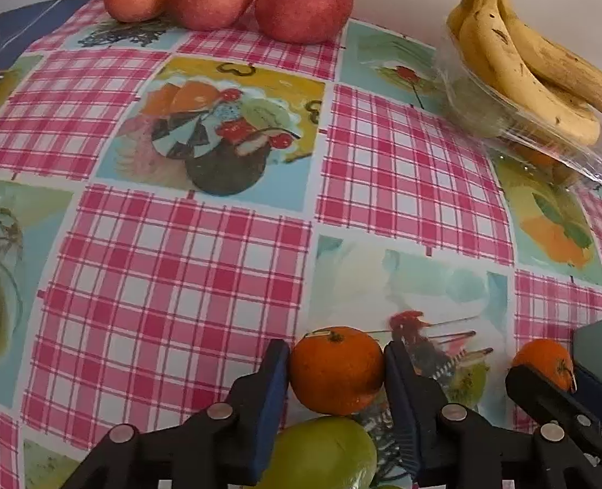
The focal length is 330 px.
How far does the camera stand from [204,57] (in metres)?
0.209

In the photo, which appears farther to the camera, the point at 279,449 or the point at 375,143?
the point at 375,143

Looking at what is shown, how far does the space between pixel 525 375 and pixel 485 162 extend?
0.523 ft

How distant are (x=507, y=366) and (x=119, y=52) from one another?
1.112 feet

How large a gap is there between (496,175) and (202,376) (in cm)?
22.7

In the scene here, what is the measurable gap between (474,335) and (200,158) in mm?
171

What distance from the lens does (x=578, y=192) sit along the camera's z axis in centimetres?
24.0

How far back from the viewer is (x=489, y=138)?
21.6cm

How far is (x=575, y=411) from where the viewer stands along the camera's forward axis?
0.086 meters

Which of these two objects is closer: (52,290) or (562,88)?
(52,290)

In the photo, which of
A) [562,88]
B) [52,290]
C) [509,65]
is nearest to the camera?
[52,290]

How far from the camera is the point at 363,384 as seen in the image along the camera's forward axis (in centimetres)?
10.3

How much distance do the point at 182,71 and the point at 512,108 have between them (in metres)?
0.217

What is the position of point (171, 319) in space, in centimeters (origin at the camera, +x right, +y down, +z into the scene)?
(-5.6, 3.1, 13.3)

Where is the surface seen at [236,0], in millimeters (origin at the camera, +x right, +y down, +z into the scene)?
(-56, -192, 208)

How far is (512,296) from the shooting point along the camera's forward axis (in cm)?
16.5

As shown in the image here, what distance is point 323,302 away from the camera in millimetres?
147

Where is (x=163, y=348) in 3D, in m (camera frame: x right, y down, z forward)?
(-0.058, 0.042, 0.127)

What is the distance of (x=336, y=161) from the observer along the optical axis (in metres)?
0.181

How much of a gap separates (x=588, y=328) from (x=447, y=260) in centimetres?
11.3

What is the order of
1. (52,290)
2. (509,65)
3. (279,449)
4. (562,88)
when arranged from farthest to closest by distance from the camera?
(562,88) → (509,65) → (52,290) → (279,449)

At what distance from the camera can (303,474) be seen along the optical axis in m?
0.086
